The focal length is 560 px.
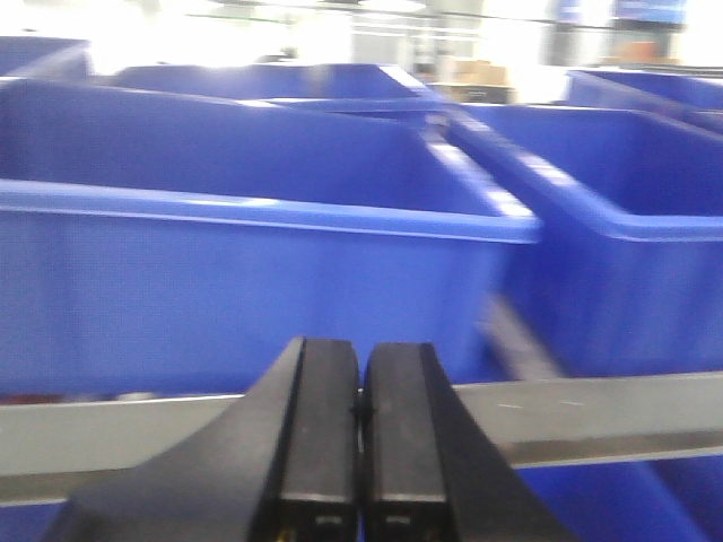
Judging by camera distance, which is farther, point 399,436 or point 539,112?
point 539,112

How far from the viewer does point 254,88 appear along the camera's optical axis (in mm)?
1062

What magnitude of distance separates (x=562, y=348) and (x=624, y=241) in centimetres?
11.2

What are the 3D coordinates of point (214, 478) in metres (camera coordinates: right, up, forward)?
(-0.017, -0.029, 0.069)

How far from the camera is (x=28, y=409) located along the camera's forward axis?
0.425 metres

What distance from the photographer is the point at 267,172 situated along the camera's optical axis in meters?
0.706

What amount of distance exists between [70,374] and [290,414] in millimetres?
386

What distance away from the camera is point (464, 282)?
42.8 cm

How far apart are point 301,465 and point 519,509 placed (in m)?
0.030

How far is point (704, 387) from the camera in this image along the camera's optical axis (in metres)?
0.546

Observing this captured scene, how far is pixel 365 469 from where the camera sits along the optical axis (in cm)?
8.2

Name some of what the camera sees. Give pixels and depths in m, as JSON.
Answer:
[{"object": "grey shelf rail", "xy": [610, 411], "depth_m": 0.534}, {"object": "blue bin", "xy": [249, 271], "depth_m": 0.398}]

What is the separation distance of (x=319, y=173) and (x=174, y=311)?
343 mm

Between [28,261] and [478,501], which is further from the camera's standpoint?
[28,261]

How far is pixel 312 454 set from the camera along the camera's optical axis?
0.083 m

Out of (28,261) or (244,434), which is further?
(28,261)

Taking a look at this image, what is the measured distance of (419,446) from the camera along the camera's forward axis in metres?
0.083

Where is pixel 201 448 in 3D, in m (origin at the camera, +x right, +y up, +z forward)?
(-0.020, -0.028, 0.077)
